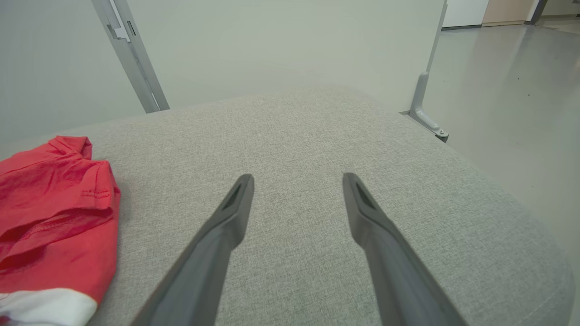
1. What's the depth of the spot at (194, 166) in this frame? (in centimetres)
26.8
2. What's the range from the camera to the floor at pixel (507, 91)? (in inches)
50.1
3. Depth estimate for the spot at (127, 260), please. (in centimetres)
18.1
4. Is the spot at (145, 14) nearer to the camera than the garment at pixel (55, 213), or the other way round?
garment at pixel (55, 213)
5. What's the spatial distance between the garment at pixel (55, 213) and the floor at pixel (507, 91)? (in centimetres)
190.9
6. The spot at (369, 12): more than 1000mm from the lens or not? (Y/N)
N.
